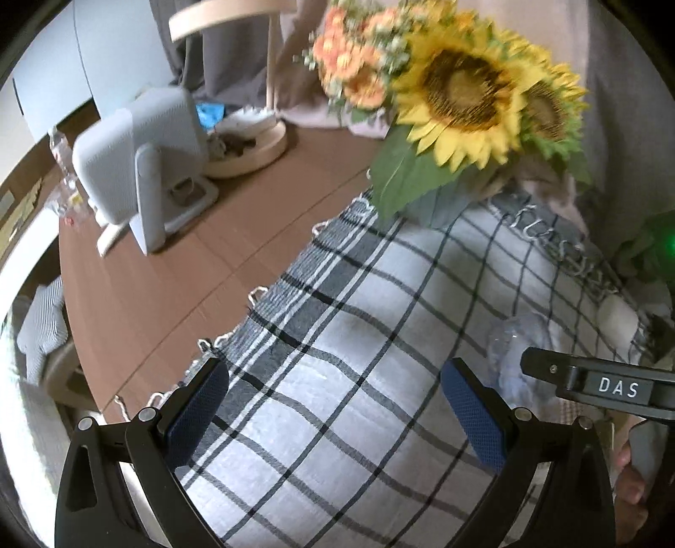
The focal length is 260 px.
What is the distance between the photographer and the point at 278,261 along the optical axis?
0.943 feet

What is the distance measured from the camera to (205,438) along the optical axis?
0.609ft

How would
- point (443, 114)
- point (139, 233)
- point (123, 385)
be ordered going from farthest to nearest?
point (139, 233)
point (123, 385)
point (443, 114)

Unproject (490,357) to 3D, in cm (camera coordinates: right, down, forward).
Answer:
(16.4, 7.5, 23.0)

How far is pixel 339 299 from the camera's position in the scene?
0.851ft

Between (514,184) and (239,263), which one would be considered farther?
(514,184)

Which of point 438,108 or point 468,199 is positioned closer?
point 438,108

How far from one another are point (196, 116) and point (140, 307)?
236mm

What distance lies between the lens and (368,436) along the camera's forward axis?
0.20 meters

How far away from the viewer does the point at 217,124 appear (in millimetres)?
372

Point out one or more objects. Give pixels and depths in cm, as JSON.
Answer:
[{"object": "cloth", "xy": [338, 379], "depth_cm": 22.0}, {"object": "stand", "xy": [140, 160], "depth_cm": 18.8}, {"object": "brown table", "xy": [169, 274], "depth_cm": 27.6}, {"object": "cup", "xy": [513, 341], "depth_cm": 23.7}]

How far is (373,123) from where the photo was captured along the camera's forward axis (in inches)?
16.50

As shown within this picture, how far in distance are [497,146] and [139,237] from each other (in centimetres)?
41.3

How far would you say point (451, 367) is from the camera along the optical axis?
94mm

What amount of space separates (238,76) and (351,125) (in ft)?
1.14

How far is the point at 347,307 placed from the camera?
10.05 inches

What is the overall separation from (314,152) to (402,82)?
0.31 m

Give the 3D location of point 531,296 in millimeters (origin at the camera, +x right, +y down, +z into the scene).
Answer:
(257, 14, 267)
